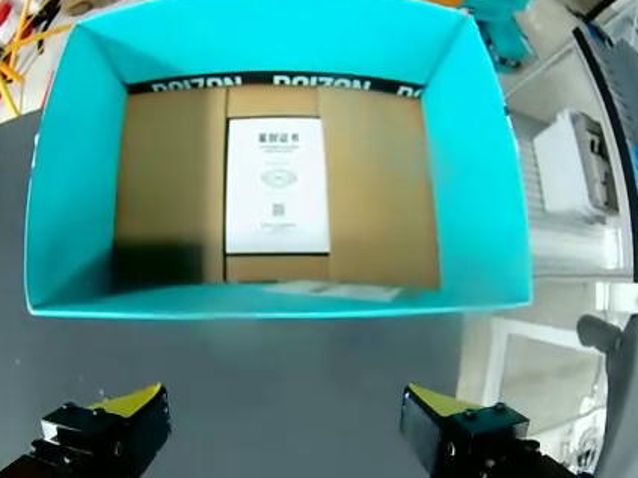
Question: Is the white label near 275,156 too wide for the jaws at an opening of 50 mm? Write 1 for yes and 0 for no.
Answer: 1

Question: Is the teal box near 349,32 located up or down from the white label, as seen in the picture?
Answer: up

